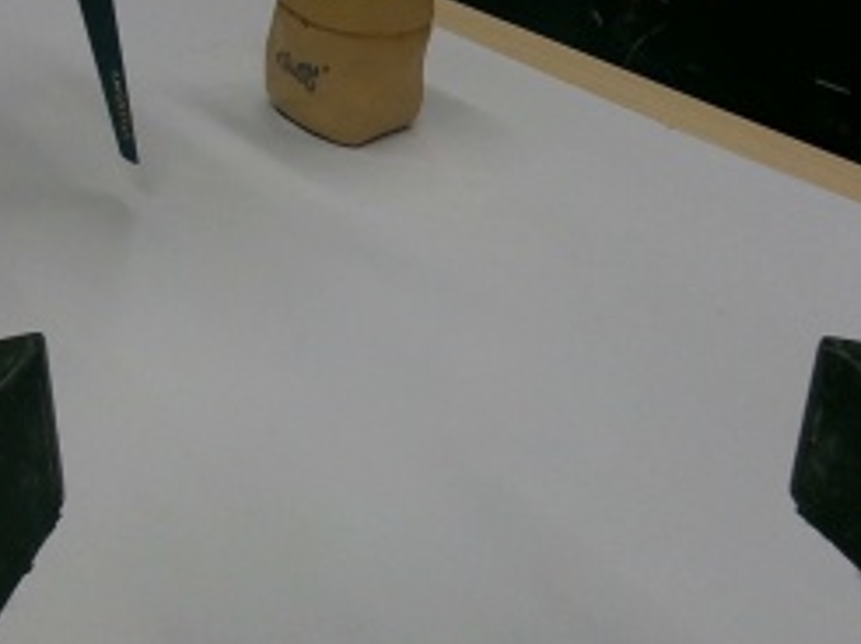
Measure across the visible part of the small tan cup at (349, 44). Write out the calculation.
Physical size ≈ 7.4 cm
Endpoints: (272, 34), (421, 54)
Size in pixels = √((421 − 272)² + (54 − 34)²) = 150 px
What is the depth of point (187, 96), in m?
0.411
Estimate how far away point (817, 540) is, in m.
0.219
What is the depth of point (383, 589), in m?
0.199
